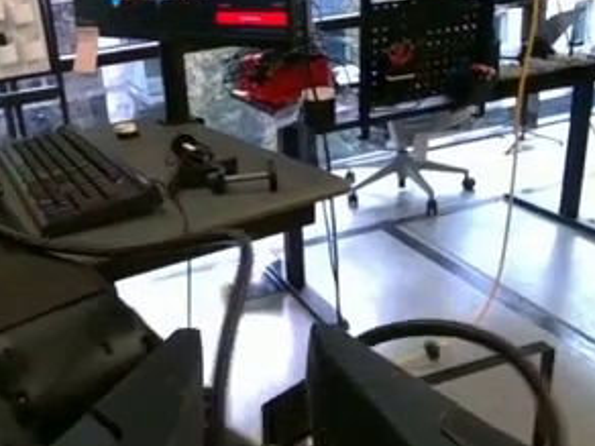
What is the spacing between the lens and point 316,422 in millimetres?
95

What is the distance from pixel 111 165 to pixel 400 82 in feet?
4.408

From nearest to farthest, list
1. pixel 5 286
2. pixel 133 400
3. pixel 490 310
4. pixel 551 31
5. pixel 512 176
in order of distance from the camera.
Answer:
pixel 133 400
pixel 5 286
pixel 490 310
pixel 551 31
pixel 512 176

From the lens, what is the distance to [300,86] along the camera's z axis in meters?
2.284

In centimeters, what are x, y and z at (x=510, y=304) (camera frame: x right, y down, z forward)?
(75.3, 29.8, 252.4)

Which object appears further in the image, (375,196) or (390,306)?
(375,196)

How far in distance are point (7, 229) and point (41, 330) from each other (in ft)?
0.234

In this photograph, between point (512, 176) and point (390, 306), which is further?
point (512, 176)

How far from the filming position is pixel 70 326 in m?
0.262

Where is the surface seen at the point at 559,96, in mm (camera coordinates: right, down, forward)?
(1370, -670, 3795)

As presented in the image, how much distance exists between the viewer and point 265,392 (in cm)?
207.1

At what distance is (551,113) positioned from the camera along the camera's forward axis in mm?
3807

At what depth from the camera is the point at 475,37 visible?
2174 mm

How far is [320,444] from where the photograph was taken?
0.309 ft

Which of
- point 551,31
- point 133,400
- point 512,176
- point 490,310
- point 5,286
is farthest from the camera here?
point 512,176

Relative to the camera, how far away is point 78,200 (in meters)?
0.809

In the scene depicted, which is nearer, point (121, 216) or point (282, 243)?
point (121, 216)

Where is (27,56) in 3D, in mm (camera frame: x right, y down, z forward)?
(-1150, -714, 2688)

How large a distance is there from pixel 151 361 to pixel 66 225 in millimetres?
727

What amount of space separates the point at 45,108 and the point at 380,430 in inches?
122.27

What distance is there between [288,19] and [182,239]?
289mm

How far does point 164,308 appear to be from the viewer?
2.532 meters

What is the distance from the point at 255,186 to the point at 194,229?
0.142 meters
